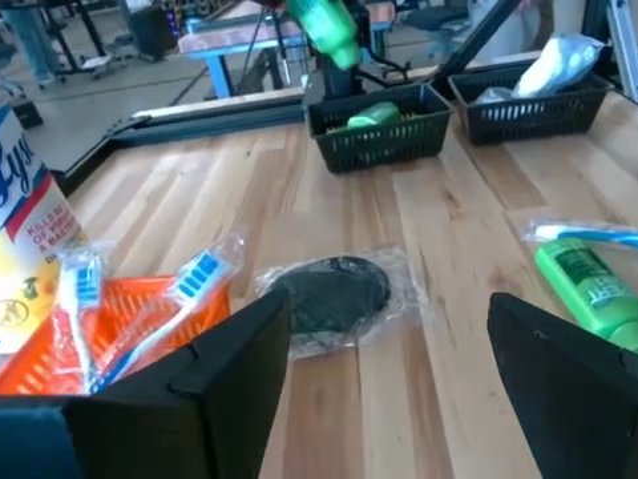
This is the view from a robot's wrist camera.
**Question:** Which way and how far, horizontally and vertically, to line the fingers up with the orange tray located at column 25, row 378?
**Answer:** Left by 19.5 centimeters; down by 9.9 centimeters

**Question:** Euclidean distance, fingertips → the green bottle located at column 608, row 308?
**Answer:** About 20.2 centimeters

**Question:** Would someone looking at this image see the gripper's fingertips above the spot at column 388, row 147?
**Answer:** No

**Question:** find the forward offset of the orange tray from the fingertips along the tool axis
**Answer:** About 10.3 centimeters

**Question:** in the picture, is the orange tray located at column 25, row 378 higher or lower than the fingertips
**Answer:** Lower

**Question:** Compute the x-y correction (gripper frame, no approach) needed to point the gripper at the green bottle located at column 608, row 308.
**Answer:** Right by 14.1 centimeters; down by 6.7 centimeters

